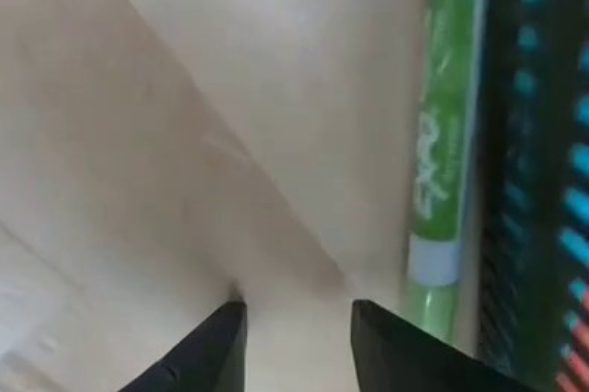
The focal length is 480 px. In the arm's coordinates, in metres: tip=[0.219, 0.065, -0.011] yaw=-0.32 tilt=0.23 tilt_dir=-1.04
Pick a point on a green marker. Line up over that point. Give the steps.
Green marker: pixel (443, 148)
Going straight down, the gripper lands at: (292, 300)
Error right in the image: about 0.028 m
Error up in the image: about 0.038 m
Image right, in the arm's axes = (cos(yaw), sin(yaw)) = (cos(-0.32), sin(-0.32)) = (0.949, -0.315)
Image up, in the arm's axes = (-sin(yaw), cos(yaw)) = (0.315, 0.949)
Move = error right * image right + error up * image up = 0.028 * (0.949, -0.315) + 0.038 * (0.315, 0.949) = (0.039, 0.027) m
Target = tip + move = (0.219, 0.065) + (0.039, 0.027) = (0.258, 0.092) m
Distance to move = sqrt(0.039^2 + 0.027^2) = 0.047 m
Lined up before the move (within 0.02 m)? 0.047 >= 0.02, so no
